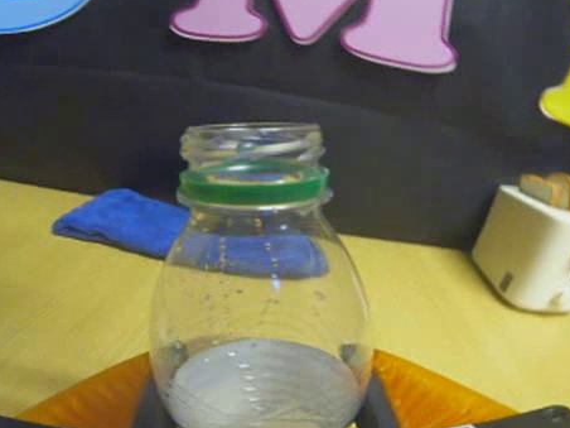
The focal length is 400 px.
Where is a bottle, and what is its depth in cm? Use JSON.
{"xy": [262, 352], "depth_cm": 9.9}
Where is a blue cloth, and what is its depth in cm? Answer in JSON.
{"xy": [122, 220], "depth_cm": 57.3}
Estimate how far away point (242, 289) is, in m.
0.099
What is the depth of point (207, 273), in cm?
10.0
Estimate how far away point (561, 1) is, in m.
0.423
